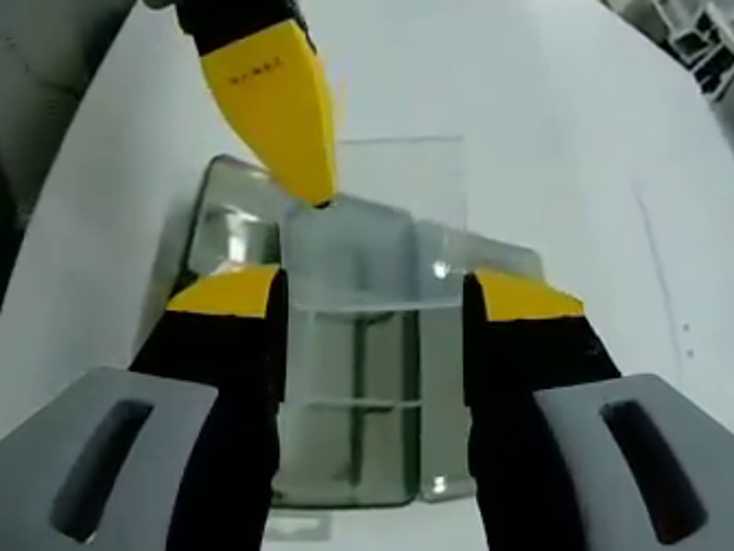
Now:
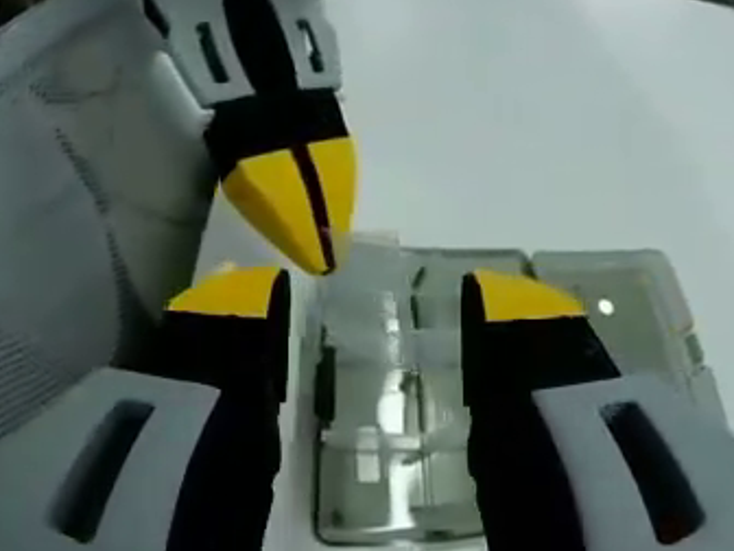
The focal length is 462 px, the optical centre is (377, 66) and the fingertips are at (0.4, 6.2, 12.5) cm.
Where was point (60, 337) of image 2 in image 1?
out of view
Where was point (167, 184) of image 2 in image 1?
[57, 43]
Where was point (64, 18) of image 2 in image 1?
out of view
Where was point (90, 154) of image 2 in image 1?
out of view
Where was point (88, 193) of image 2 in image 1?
out of view
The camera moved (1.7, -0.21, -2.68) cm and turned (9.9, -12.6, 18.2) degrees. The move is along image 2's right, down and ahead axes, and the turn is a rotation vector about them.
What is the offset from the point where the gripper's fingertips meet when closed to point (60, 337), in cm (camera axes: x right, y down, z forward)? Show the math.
Same point in image 1: out of view, so can't triangulate
Depth ≈ 17.6 cm
Right of the camera ≈ -17.4 cm
Down from the camera ≈ 14.9 cm
From the fingertips = (right, down, depth) − fingertips = (-17.4, 14.9, 17.6) − (0.4, 6.2, 12.5) = (-17.8, 8.7, 5.1) cm
If I closed now, would that point be between the fingertips? no
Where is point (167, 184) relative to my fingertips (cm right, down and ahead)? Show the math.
Same point in image 1: (57, 43)
Lens distortion: too large to triangulate
Depth ≈ 29.1 cm
Right of the camera ≈ -14.6 cm
Down from the camera ≈ 8.3 cm
From the fingertips = (right, down, depth) − fingertips = (-14.6, 8.3, 29.1) − (0.4, 6.2, 12.5) = (-15.0, 2.1, 16.6) cm
If I closed now, would that point be between the fingertips? no
